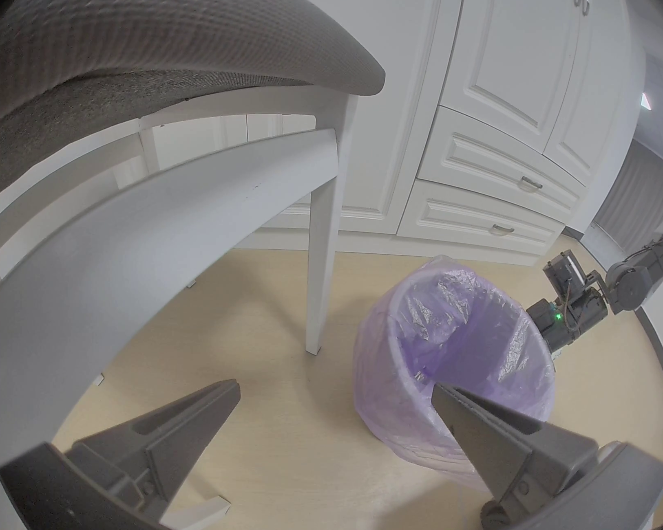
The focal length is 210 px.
Query: What's the z-distance of point (516, 366) from the camera?
Result: 0.200 meters
Query: distance from point (324, 116) to point (356, 305)?
Result: 0.430 meters
Query: Along the viewing direction, how far away is point (488, 275)?
Result: 0.674 meters
Query: From the camera, how far is point (418, 126)?
Result: 0.410 meters
Query: Is the distance from the camera to point (324, 116) greater than the distance to point (521, 244)? (Y/N)
Result: N
Query: What's the camera's distance to point (508, 209)?
Result: 0.558 meters
